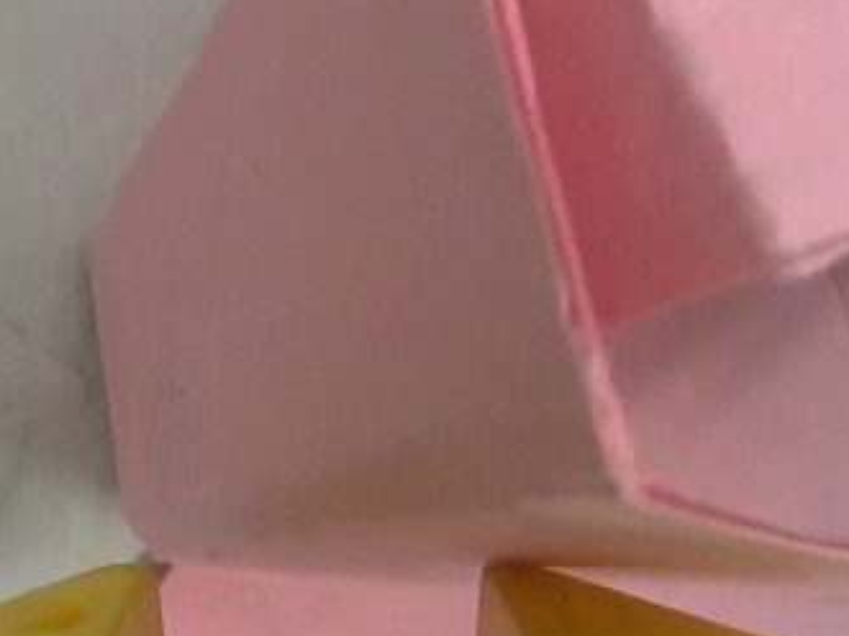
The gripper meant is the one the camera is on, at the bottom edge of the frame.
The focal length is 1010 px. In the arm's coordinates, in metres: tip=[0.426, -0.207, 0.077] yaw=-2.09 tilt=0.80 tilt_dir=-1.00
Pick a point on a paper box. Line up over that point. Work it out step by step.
Paper box: pixel (352, 291)
Going straight down, the gripper lands at: (220, 595)
Gap right in the picture ≈ -0.009 m (measured parallel to the ground, though from here the point appears right of the landing spot)
Gap up in the picture ≈ 0.026 m
Picture right, in the arm's axes = (cos(yaw), sin(yaw)) = (cos(-2.09), sin(-2.09)) = (-0.496, -0.868)
Picture up, in the arm's axes = (-sin(yaw), cos(yaw)) = (0.868, -0.496)
Move = gap right * picture right + gap up * picture up = -0.009 * (-0.496, -0.868) + 0.026 * (0.868, -0.496) = (0.027, -0.005) m
Goal = tip + move = (0.426, -0.207) + (0.027, -0.005) = (0.453, -0.212) m
Distance to move = sqrt(0.027^2 + (-0.005)^2) = 0.027 m
Already lined up (within 0.02 m)? 0.027 >= 0.02, so no
